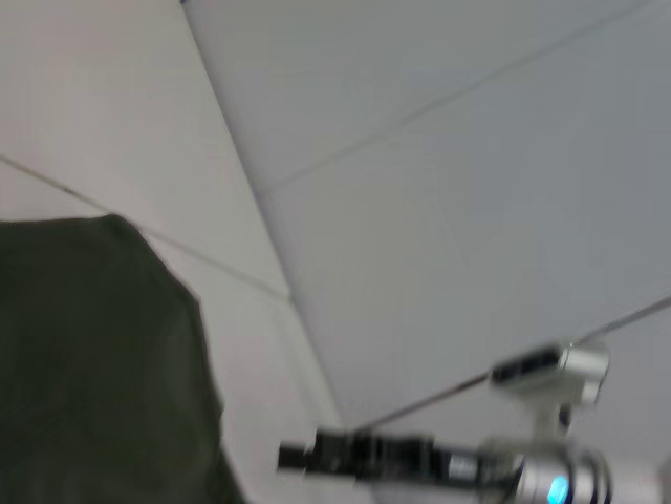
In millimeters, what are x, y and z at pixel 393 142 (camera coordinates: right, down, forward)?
(95, -165, 925)

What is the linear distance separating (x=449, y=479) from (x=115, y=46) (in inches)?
21.36

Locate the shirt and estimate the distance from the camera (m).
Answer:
(94, 357), 0.395 m

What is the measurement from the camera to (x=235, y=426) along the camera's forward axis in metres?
0.548

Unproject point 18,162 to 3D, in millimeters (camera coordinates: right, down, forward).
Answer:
(-201, -61, 419)

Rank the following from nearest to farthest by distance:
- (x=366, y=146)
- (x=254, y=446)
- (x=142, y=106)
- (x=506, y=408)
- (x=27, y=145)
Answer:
(x=27, y=145) < (x=254, y=446) < (x=142, y=106) < (x=506, y=408) < (x=366, y=146)

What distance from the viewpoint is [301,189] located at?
0.956 meters

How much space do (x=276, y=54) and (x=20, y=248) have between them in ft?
2.378

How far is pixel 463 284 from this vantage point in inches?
33.39

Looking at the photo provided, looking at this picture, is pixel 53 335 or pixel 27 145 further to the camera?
pixel 27 145

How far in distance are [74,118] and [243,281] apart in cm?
28.4

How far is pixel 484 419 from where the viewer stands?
804 mm

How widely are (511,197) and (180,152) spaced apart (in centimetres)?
43.1

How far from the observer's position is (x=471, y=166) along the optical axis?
34.70 inches

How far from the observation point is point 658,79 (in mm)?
835

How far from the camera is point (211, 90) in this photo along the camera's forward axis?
101.0cm

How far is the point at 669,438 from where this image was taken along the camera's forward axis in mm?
742

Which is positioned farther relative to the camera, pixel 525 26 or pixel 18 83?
pixel 525 26
